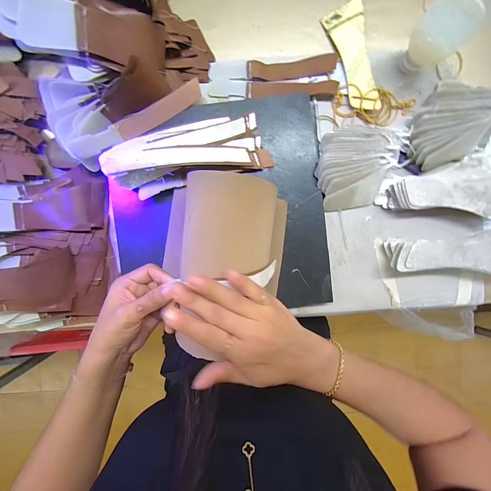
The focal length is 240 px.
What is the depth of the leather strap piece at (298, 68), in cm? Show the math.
Opposite edges: (246, 72), (337, 64)
True size ≈ 13.4 cm
Size in pixels = √((337 − 246)² + (72 − 64)²) = 91 px
Depth = focal length × true size ÷ size in pixels = 240 × 13.4 ÷ 91 = 35.3 cm
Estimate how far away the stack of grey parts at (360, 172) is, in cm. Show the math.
Opposite edges: (316, 166), (399, 166)
True size ≈ 11.8 cm
Size in pixels = 399 − 316 = 83 px
Depth = focal length × true size ÷ size in pixels = 240 × 11.8 ÷ 83 = 34.1 cm
